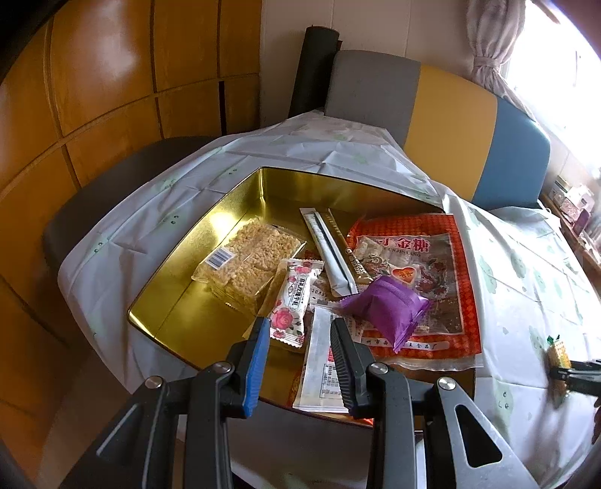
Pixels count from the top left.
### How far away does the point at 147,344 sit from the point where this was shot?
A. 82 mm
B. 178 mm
B. 178 mm

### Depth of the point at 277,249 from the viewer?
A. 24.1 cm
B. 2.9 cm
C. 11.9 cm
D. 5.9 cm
A. 24.1 cm

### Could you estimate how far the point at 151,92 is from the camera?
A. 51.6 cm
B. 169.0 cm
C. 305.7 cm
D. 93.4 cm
A. 51.6 cm

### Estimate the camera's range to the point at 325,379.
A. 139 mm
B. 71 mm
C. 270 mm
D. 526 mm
A. 139 mm

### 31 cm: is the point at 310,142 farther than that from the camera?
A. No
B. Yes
B. Yes

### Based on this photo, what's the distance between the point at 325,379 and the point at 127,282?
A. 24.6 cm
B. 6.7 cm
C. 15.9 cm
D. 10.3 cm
A. 24.6 cm

